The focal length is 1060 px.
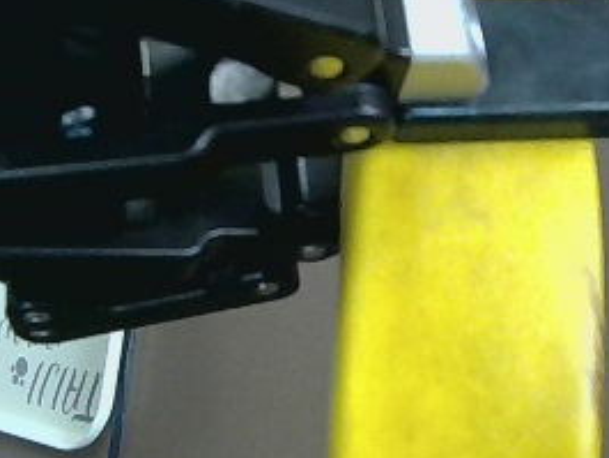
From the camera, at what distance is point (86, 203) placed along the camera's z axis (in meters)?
0.165

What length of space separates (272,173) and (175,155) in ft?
0.089

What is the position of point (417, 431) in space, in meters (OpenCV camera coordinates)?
(0.016, 0.029, 0.153)

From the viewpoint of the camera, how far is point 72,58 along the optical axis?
0.139m

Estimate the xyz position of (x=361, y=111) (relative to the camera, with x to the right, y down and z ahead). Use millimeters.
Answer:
(8, -17, 152)

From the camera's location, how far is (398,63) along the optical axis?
15.1cm

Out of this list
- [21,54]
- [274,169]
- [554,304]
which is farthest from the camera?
[274,169]

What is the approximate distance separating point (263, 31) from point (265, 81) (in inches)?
0.64

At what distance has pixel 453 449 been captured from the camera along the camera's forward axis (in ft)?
0.502

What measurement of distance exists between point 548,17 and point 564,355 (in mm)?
54

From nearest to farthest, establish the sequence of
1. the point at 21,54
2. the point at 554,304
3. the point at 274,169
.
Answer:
1. the point at 21,54
2. the point at 554,304
3. the point at 274,169

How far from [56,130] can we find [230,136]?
0.025 m

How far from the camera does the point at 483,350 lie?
156 mm

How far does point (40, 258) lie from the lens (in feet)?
0.574

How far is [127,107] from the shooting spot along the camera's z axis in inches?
5.94

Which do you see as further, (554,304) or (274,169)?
(274,169)

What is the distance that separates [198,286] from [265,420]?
36.3 centimetres

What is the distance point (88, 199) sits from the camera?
0.535 ft

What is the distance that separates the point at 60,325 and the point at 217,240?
0.127 feet

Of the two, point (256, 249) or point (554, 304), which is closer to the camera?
point (554, 304)

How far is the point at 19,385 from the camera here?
0.694 meters

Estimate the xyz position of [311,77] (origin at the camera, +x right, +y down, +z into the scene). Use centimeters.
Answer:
(0.1, -2.1, 14.9)

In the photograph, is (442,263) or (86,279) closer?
(442,263)
